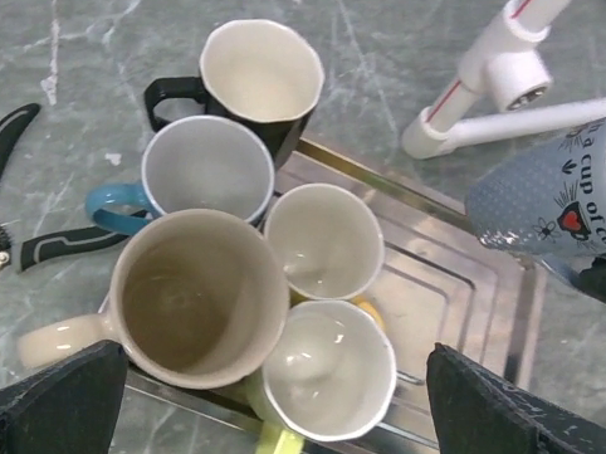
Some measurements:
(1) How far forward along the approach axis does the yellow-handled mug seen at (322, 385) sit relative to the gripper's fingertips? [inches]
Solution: It's 4.9 inches.
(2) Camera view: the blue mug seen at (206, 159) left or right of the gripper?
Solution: I'm going with left.
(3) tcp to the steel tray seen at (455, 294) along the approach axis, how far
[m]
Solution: I'd say 0.223 meters.
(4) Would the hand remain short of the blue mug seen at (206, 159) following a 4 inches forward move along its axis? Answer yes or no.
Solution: yes
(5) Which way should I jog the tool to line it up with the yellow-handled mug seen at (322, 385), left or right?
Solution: It's right for the yellow-handled mug seen at (322, 385).
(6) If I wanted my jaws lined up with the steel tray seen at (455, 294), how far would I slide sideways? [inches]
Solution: 5.7 inches to the right, roughly.
